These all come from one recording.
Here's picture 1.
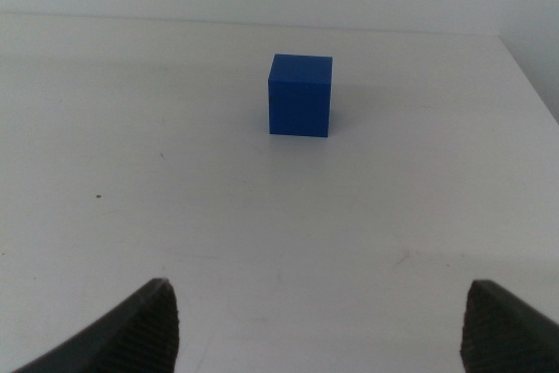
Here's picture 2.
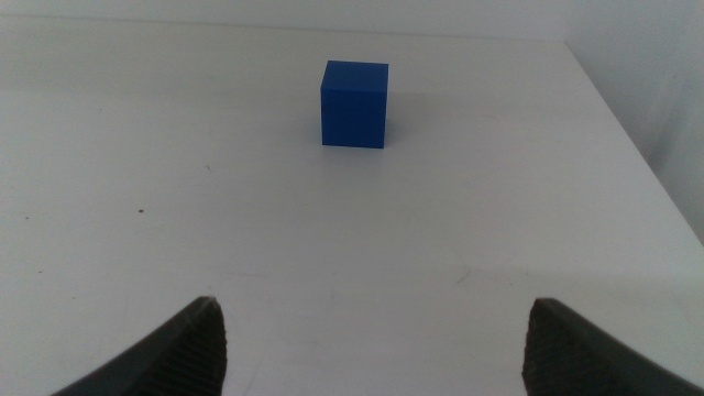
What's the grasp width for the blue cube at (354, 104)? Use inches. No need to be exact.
2 in.

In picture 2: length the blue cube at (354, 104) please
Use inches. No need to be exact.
3 in.

